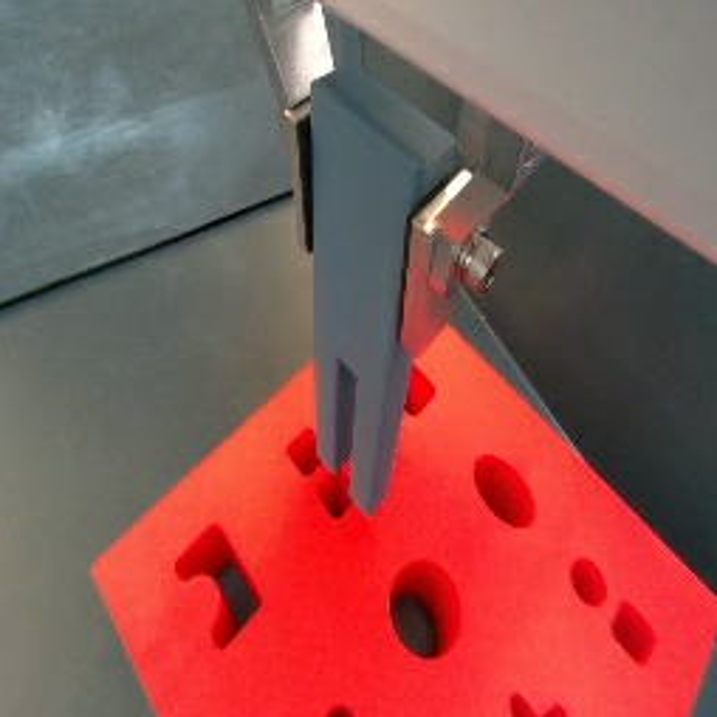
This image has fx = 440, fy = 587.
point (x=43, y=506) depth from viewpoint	27.2 cm
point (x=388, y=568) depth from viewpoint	22.4 cm
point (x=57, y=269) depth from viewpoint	34.5 cm
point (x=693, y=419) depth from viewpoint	26.4 cm
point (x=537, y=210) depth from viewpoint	32.1 cm
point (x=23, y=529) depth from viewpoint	26.5 cm
